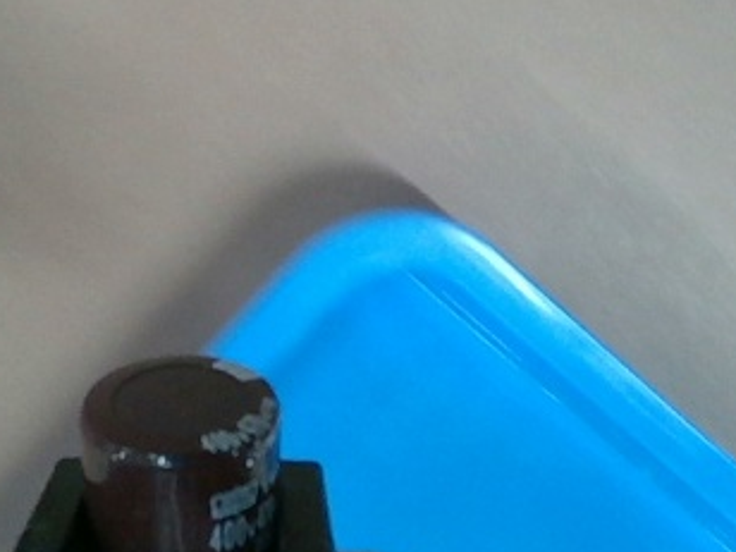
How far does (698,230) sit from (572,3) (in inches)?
3.14

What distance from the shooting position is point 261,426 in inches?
5.38

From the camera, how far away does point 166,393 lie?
14.2cm

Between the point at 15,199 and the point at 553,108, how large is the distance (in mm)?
158

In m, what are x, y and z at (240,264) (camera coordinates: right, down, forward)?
(-0.038, -0.004, 0.275)

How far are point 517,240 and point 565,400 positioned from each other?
0.053 m

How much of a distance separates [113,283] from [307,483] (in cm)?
13.8

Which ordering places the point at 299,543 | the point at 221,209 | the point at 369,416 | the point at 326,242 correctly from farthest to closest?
the point at 369,416
the point at 221,209
the point at 326,242
the point at 299,543

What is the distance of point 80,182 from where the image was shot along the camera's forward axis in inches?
10.23

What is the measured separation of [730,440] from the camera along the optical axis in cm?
31.7

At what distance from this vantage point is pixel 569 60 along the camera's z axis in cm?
26.8

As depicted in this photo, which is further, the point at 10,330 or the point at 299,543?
the point at 10,330

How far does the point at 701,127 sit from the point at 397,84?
0.090 metres

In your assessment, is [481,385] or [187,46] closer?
[187,46]

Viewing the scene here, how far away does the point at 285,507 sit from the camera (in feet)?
0.477

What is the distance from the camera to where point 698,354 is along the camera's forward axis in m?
0.305

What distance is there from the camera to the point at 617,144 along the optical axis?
0.278 metres

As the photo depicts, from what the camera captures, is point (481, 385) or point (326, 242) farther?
point (481, 385)

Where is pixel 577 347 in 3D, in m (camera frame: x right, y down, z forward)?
(0.055, 0.019, 0.262)

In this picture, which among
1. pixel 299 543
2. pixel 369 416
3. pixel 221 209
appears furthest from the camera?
pixel 369 416

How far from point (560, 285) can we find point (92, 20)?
0.159 metres

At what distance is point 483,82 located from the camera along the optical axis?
0.875 feet

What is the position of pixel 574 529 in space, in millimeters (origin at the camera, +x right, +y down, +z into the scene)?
(65, 81, 318)
